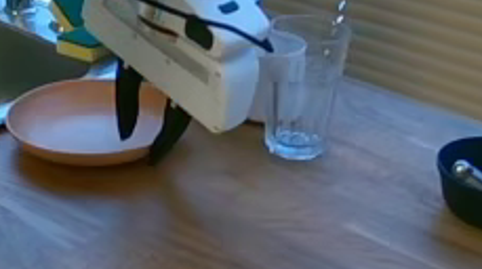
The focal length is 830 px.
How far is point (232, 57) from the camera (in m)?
0.691
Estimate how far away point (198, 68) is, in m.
0.719
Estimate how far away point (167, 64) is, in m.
0.743
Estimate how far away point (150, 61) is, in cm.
75.9
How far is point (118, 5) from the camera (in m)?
0.765
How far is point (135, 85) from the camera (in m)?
0.810
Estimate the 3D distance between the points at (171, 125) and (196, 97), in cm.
5.9
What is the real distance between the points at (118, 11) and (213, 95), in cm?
13.2
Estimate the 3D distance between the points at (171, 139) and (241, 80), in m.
0.121
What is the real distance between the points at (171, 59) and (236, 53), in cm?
7.8
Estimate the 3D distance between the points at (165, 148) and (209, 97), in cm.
10.0
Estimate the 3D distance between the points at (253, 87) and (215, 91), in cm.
3.4
